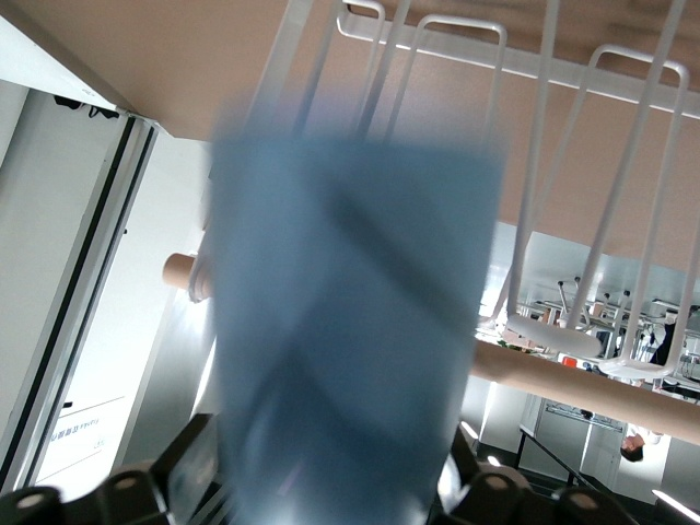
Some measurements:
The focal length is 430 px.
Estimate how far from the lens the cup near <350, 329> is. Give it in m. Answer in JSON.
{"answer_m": 0.113}

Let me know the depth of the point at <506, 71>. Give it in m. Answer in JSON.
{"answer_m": 0.234}

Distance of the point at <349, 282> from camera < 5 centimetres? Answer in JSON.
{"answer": false}

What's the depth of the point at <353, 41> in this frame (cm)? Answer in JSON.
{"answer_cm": 25.9}

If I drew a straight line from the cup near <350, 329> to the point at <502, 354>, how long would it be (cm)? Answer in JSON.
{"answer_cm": 6.6}

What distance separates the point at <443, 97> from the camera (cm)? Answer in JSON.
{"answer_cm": 29.4}

